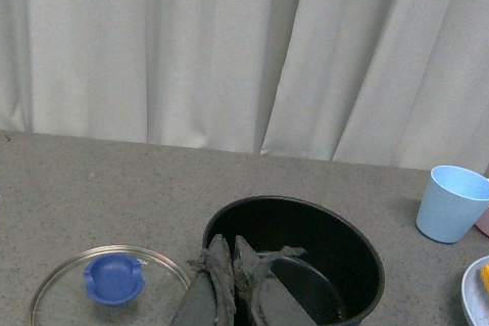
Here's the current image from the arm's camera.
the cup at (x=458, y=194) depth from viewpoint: 0.495 metres
